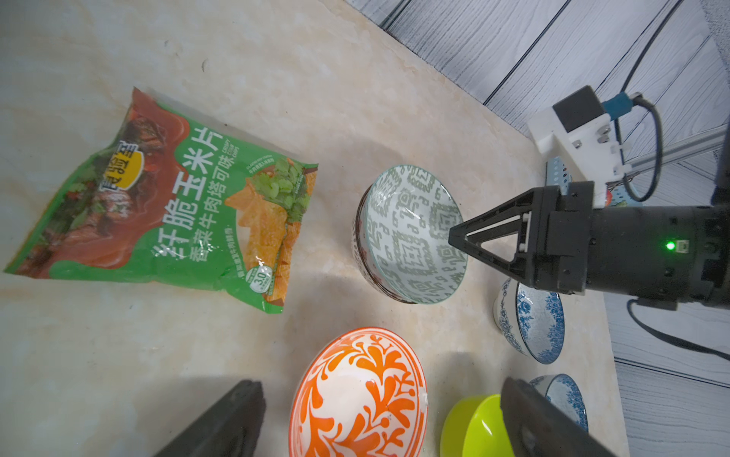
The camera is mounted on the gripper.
| viewer distance to the orange-leaf bowl at pixel (355, 395) | 22.6 centimetres |
| Distance (the green snack packet at pixel (169, 205), the orange-leaf bowl at pixel (355, 395)) | 19.9 centimetres |
| farther target (the green snack packet at pixel (169, 205), point (487, 402)) | Point (487, 402) |
